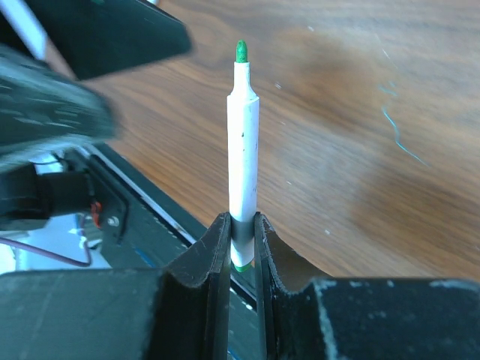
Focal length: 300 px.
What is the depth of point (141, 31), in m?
0.134
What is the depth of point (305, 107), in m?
0.224
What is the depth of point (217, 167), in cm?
28.9
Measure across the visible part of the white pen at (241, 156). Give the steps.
True span ≈ 1.2 cm
Endpoints: (228, 156), (257, 156)
Apparent span = 257 - 228 = 29 px
